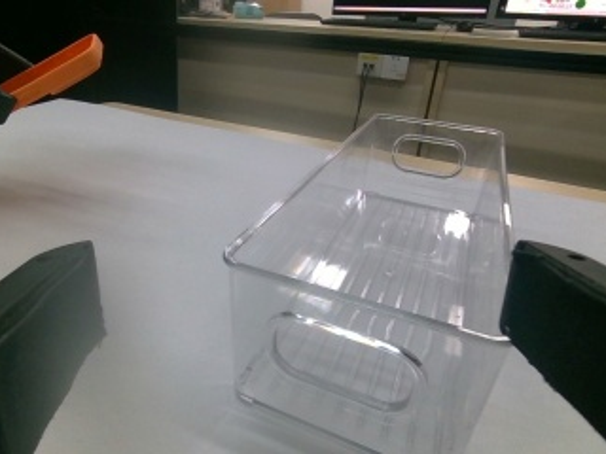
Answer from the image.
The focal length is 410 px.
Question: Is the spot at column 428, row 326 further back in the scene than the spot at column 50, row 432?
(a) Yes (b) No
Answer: (b)

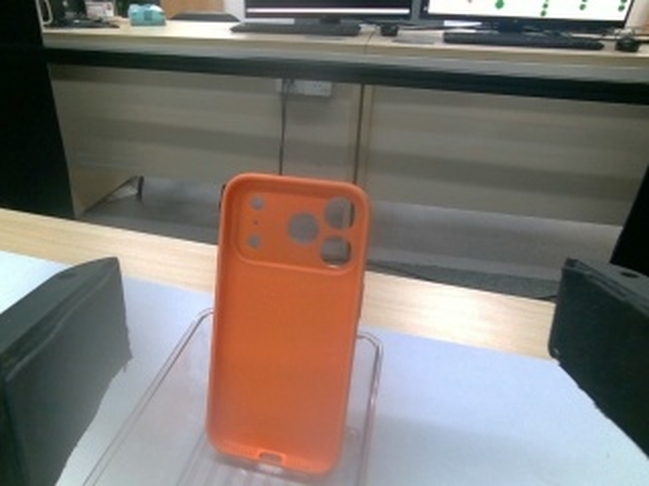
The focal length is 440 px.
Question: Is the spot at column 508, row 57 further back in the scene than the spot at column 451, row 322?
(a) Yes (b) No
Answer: (a)

